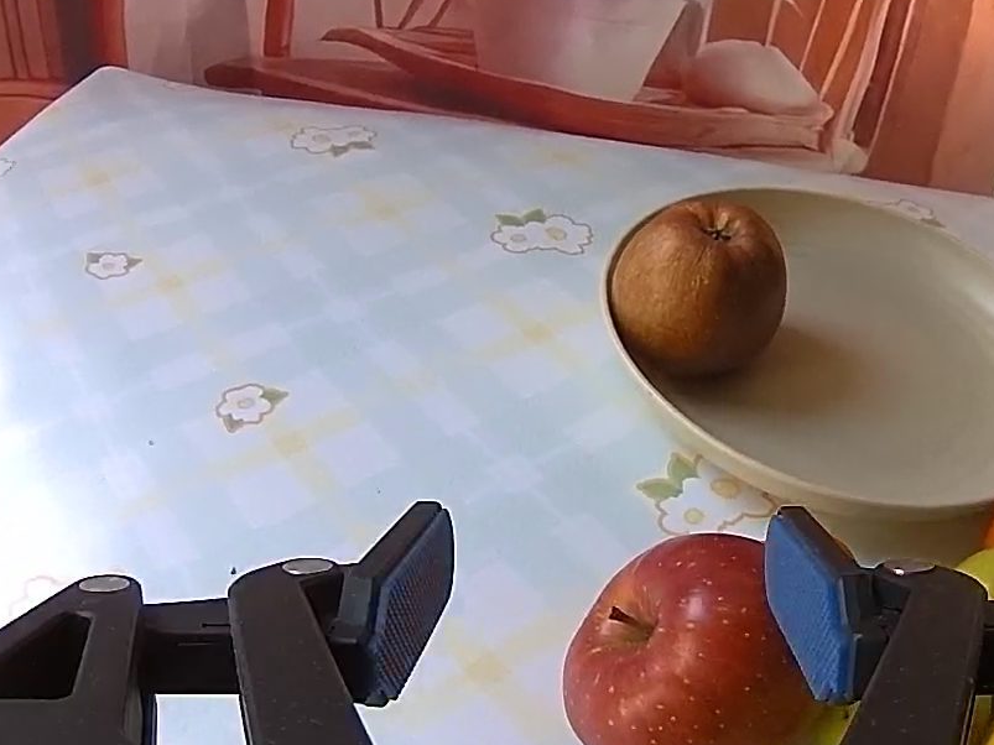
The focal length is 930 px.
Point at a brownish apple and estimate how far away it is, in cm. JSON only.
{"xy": [701, 280], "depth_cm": 31.2}
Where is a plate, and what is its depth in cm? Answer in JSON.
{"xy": [915, 386], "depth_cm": 35.4}
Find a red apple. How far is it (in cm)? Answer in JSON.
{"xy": [681, 682], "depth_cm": 18.7}
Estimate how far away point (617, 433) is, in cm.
32.2
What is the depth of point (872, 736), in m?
0.07
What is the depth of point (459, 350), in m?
0.35
